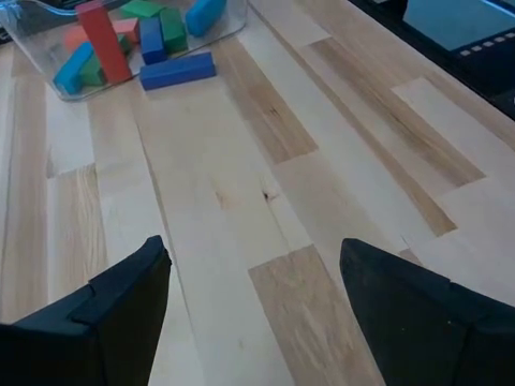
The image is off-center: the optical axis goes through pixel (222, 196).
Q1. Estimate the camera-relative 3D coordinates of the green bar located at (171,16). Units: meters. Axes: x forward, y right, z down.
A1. (0.403, -0.061, -0.210)

